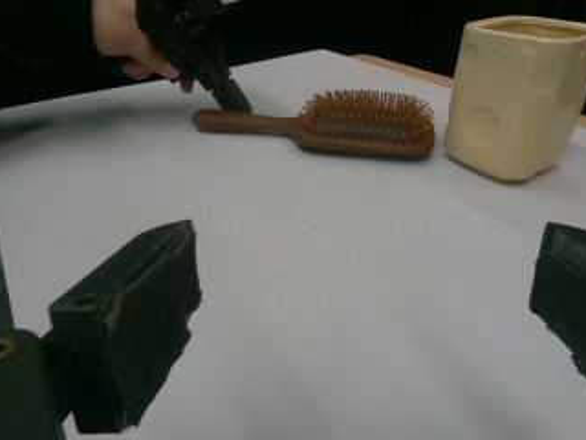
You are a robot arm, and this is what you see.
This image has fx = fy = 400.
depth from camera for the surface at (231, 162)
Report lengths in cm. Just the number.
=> 36.1
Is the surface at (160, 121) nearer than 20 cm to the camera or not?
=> No
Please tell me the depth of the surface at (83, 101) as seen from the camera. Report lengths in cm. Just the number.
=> 51.3
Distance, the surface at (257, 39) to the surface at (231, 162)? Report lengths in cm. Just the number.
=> 110.4
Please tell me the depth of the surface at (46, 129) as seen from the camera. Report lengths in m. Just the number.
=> 0.443
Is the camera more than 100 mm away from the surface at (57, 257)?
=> Yes
